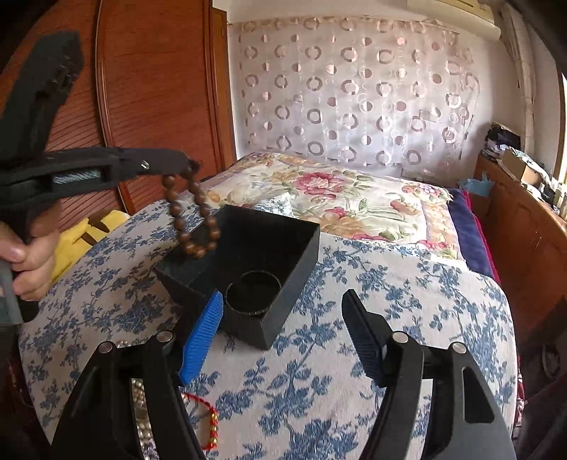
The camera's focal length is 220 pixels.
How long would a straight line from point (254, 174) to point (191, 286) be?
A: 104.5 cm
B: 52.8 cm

A

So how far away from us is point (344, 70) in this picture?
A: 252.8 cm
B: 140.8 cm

B

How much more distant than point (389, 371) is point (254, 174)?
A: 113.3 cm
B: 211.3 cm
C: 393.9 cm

A

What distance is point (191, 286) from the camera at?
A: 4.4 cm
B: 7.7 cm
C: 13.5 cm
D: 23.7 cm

D

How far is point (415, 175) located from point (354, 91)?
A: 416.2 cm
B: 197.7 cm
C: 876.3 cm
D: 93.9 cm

D

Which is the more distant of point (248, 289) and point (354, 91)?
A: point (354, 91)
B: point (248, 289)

A

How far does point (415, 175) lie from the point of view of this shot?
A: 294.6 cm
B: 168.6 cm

B

